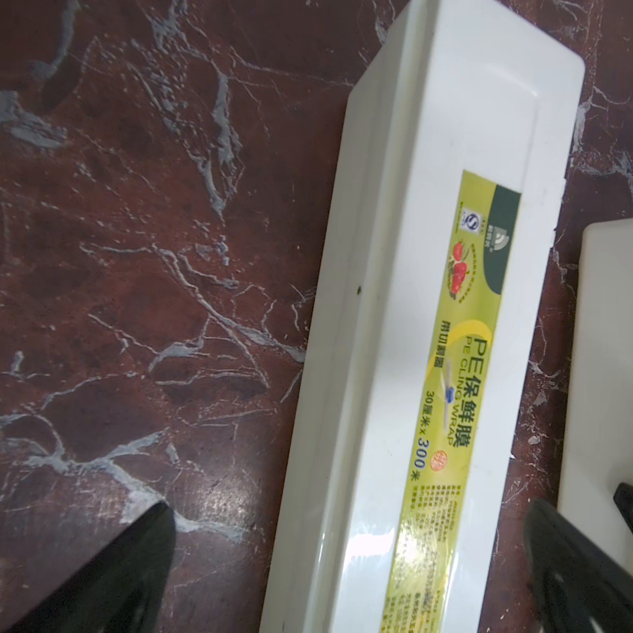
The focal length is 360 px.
Q: Quick one: lateral offset from the jaws to the label at pixel [452, 394]?
A: right 4.1 centimetres
